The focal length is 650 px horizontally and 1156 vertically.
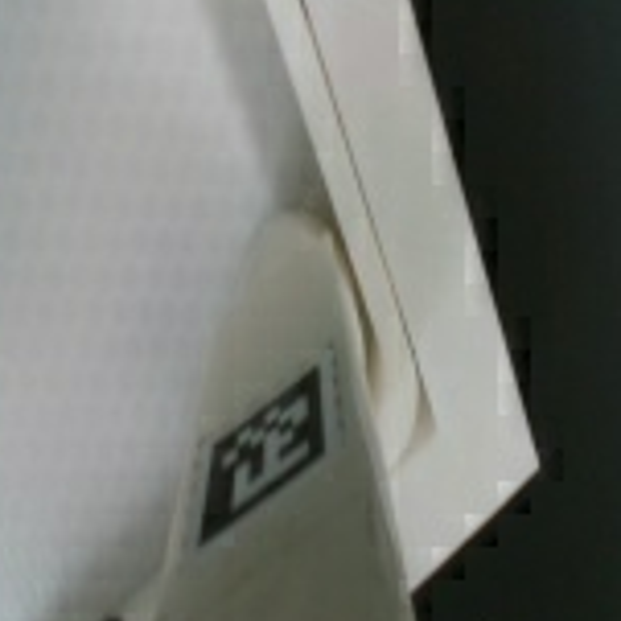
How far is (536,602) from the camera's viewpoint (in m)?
0.207

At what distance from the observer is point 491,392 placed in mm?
164

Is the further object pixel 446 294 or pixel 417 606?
pixel 417 606

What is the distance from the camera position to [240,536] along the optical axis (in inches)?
3.77

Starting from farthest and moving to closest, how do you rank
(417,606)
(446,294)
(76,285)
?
(417,606), (76,285), (446,294)

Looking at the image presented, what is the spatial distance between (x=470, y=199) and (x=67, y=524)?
128 mm

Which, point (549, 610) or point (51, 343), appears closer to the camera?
point (51, 343)

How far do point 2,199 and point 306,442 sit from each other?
0.111 m

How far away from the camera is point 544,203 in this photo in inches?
7.18

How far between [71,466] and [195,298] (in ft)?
0.151

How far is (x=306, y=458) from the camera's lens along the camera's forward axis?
10.0 centimetres

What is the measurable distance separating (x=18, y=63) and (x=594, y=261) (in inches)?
6.25

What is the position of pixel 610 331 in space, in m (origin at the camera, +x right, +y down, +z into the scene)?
(0.090, 0.003, 0.190)

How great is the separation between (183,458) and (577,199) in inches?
4.76

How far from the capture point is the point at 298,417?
0.353 ft

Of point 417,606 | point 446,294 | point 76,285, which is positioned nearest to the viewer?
point 446,294

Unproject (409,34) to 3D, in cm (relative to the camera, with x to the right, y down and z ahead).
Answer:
(2.2, -3.5, 14.6)

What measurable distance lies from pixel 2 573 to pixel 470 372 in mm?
139

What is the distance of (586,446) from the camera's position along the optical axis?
197mm

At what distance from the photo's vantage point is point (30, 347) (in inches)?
7.17

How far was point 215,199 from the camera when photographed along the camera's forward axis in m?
0.176

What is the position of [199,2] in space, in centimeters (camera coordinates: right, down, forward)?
(-2.8, -4.4, 16.7)
